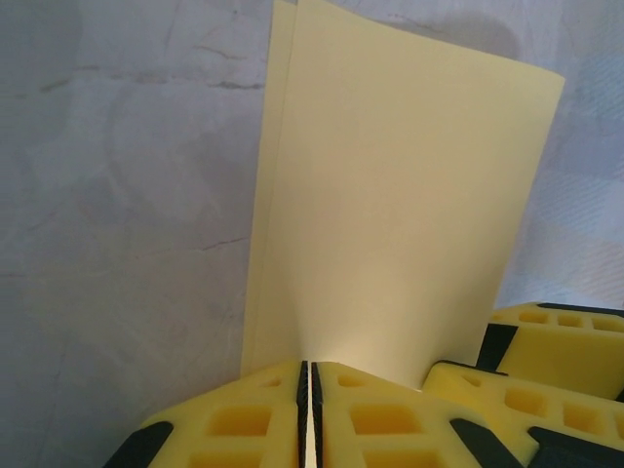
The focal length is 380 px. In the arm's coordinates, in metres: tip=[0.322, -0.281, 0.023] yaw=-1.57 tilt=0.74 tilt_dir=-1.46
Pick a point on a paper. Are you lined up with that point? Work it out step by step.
Paper: at (410, 140)
Going straight down, the gripper lands at: (299, 371)
Gap right in the image ≈ 0.032 m
Gap up in the image ≈ 0.054 m
Image right, in the arm's axes = (cos(yaw), sin(yaw)) = (cos(-1.57), sin(-1.57)) = (0.001, -1.000)
Image up, in the arm's axes = (-sin(yaw), cos(yaw)) = (1.000, 0.001)
Move = gap right * image right + gap up * image up = 0.032 * (0.001, -1.000) + 0.054 * (1.000, 0.001) = (0.054, -0.032) m
New position = tip + move = (0.322, -0.281) + (0.054, -0.032) = (0.376, -0.313) m
Length of the move = sqrt(0.054^2 + (-0.032)^2) = 0.063 m
Lined up (within 0.02 m)? 0.063 >= 0.02, so no
